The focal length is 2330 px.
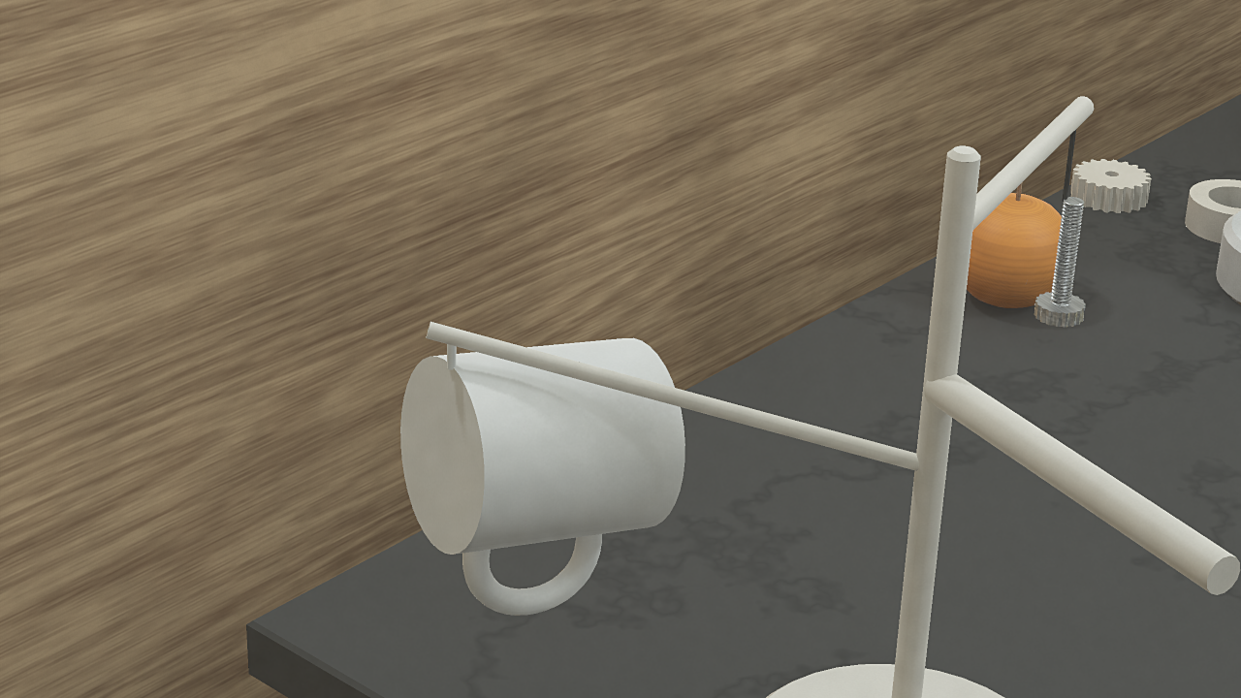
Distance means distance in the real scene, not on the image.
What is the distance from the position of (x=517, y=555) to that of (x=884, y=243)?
2.207 ft

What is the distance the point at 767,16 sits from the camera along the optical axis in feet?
4.73

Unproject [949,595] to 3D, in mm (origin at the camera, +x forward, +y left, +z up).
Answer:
(1013, -143, -107)

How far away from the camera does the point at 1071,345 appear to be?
1.23 m

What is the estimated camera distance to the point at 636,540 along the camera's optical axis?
1.04 metres

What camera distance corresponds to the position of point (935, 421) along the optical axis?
81.6 centimetres

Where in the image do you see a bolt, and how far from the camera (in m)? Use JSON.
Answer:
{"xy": [1061, 298], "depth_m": 0.899}

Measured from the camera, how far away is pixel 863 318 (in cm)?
125.2

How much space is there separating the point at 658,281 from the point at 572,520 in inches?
24.71

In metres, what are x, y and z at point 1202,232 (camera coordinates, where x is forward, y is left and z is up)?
(1.358, -0.339, 0.068)

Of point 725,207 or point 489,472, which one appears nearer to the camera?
point 489,472

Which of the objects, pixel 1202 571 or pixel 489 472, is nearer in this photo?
pixel 1202 571

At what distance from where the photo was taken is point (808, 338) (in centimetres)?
122.8

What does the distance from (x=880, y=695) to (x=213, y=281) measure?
419mm

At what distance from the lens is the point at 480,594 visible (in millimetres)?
859

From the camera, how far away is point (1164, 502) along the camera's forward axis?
3.573ft

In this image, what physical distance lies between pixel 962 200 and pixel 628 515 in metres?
0.17

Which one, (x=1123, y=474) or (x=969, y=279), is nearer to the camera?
(x=1123, y=474)
